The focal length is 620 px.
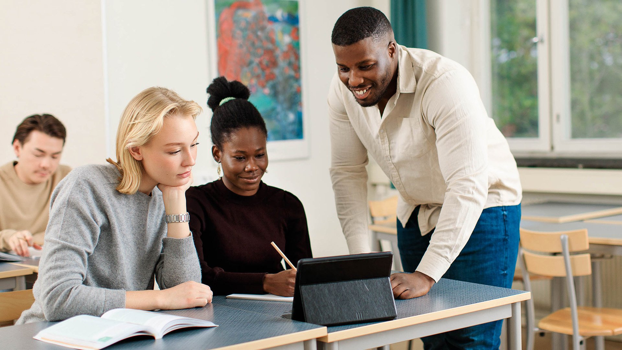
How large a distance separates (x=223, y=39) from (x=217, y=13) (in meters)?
0.18

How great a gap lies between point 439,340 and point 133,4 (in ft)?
9.94

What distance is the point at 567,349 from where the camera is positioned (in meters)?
2.89

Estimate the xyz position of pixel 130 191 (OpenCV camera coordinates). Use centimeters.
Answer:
(-44, 4, 151)

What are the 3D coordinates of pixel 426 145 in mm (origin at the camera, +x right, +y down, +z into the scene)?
(332, -83, 1768)

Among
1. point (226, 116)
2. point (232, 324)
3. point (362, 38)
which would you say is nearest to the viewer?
point (232, 324)

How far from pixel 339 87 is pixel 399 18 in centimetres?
274

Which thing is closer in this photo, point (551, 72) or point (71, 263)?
point (71, 263)

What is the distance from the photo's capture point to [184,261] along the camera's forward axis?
5.23 ft

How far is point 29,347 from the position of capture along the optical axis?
3.94ft

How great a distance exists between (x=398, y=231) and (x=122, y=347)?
1114 millimetres

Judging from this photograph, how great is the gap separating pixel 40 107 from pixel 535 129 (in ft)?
10.4

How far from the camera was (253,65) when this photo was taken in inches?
176

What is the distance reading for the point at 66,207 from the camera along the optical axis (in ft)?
4.59

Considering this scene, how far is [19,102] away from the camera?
3520 millimetres

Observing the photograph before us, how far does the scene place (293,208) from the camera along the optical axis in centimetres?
199

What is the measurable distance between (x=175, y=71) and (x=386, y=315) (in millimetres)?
3154

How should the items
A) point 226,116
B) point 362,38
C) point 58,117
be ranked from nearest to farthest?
point 362,38
point 226,116
point 58,117

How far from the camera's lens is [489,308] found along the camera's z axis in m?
1.50

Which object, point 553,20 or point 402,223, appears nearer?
point 402,223

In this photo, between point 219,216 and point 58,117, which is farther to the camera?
point 58,117

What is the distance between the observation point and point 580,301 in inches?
117

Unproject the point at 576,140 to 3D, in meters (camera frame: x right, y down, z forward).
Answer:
(1.72, -0.22, 4.00)
